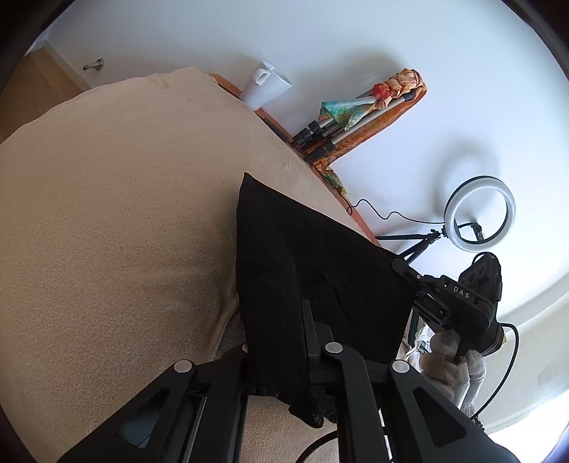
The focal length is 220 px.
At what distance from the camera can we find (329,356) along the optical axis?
0.075 m

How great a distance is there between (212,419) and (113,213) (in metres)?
0.147

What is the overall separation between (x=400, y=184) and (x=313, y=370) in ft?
1.843

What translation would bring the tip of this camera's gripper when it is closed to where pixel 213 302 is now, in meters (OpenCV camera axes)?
(-0.056, 0.008, 0.026)

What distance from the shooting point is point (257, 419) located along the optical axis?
0.131 metres

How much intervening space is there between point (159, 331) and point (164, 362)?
0.021 m

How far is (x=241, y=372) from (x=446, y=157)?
0.612 m

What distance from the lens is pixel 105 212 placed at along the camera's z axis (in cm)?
11.4

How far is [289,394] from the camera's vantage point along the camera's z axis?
69 mm

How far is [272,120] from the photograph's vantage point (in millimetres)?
441

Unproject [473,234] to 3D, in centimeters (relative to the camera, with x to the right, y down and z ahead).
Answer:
(60.3, -3.8, 51.8)

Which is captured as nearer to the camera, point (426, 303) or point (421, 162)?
point (426, 303)

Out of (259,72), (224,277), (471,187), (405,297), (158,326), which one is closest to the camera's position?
(158,326)

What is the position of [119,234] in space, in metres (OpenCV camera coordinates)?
(-0.116, -0.008, 0.119)

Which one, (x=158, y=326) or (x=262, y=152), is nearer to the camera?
(x=158, y=326)

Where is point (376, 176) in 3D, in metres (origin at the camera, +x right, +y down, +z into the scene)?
(0.230, -0.179, 0.507)

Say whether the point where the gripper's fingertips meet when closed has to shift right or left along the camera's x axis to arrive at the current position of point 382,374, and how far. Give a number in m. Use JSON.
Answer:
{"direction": "right", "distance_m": 0.036}

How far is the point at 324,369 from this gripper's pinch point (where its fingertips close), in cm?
6.1

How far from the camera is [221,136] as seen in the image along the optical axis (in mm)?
254

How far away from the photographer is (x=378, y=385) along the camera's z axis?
2.46 inches

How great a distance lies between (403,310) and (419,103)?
0.453 meters

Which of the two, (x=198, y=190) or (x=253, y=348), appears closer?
(x=253, y=348)

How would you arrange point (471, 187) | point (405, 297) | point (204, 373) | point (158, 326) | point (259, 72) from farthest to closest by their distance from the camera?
point (471, 187) → point (259, 72) → point (405, 297) → point (158, 326) → point (204, 373)

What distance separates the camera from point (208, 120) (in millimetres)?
249

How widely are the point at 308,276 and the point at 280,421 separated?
0.136 m

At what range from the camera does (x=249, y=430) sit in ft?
0.397

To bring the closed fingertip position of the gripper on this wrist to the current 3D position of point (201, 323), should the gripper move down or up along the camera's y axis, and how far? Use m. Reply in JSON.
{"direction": "down", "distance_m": 0.020}
